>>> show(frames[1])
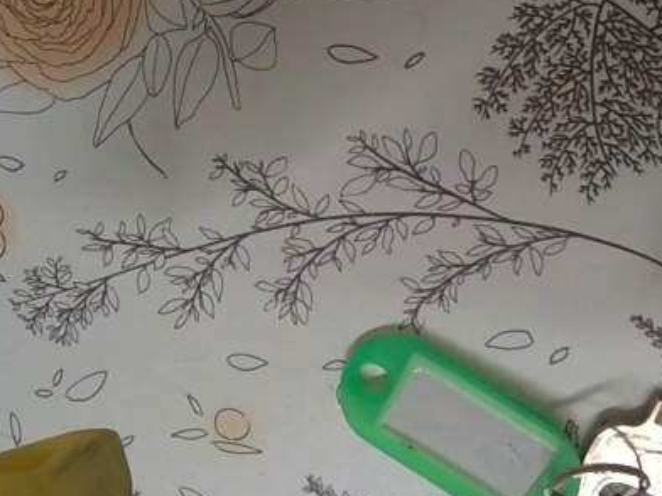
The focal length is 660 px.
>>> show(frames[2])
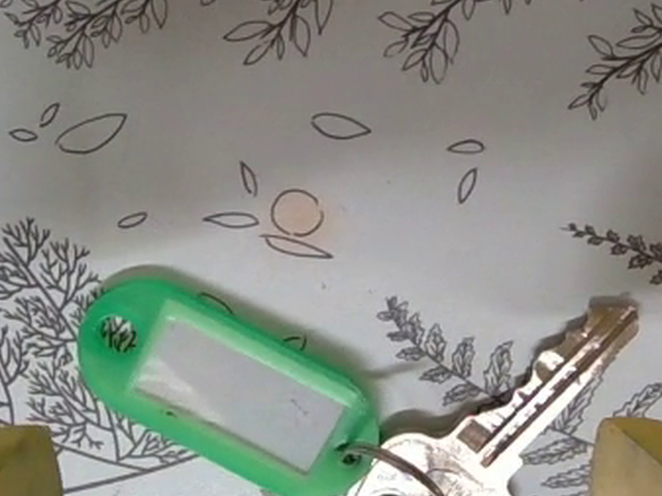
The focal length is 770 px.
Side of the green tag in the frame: left.
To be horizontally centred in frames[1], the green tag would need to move left.
